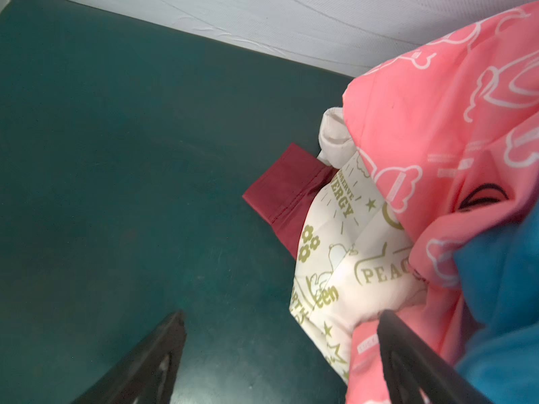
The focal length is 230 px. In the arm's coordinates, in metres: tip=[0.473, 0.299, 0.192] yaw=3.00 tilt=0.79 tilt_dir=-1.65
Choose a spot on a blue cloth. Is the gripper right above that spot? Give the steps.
Blue cloth: at (523, 297)
Where the gripper would land: (281, 294)
Error right in the picture ≈ 0.108 m
Error up in the picture ≈ 0.009 m
Picture right, in the arm's axes = (cos(yaw), sin(yaw)) = (cos(3.00), sin(3.00)) = (-0.990, 0.141)
Picture up, in the arm's axes = (-sin(yaw), cos(yaw)) = (-0.141, -0.990)
Move = error right × picture right + error up × picture up = 0.108 × (-0.990, 0.141) + 0.009 × (-0.141, -0.990) = (-0.108, 0.006) m
Goal = tip + move = (0.473, 0.299) + (-0.108, 0.006) = (0.365, 0.305) m
Distance to move = √((-0.108)² + 0.006²) = 0.108 m
Lined up (within 0.02 m)? 0.108 ≥ 0.02, so no
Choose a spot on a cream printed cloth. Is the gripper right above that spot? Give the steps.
Cream printed cloth: at (348, 273)
Where the gripper would land: (281, 294)
Error right in the picture ≈ 0.058 m
Error up in the picture ≈ 0.020 m
Picture right, in the arm's axes = (cos(yaw), sin(yaw)) = (cos(3.00), sin(3.00)) = (-0.990, 0.141)
Picture up, in the arm's axes = (-sin(yaw), cos(yaw)) = (-0.141, -0.990)
Move = error right × picture right + error up × picture up = 0.058 × (-0.990, 0.141) + 0.020 × (-0.141, -0.990) = (-0.060, -0.012) m
Goal = tip + move = (0.473, 0.299) + (-0.060, -0.012) = (0.413, 0.287) m
Distance to move = √((-0.060)² + (-0.012)²) = 0.061 m
Lined up (within 0.02 m)? 0.061 ≥ 0.02, so no
